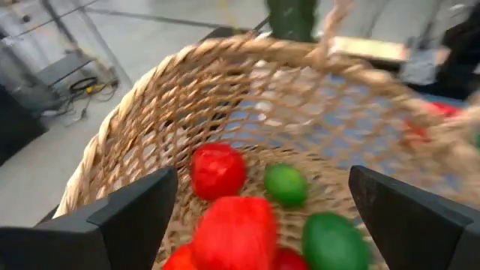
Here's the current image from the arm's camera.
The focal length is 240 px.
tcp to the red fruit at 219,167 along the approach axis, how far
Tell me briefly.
16.4 centimetres more.
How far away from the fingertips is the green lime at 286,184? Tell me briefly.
Approximately 20.6 centimetres.
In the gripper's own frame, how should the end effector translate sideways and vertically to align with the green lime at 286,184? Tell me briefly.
It's 4.5 centimetres right and 10.4 centimetres down.
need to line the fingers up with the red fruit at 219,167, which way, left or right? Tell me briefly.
I'd say left.
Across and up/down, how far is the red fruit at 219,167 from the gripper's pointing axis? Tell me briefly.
The gripper should go 3.8 centimetres left and 7.7 centimetres down.
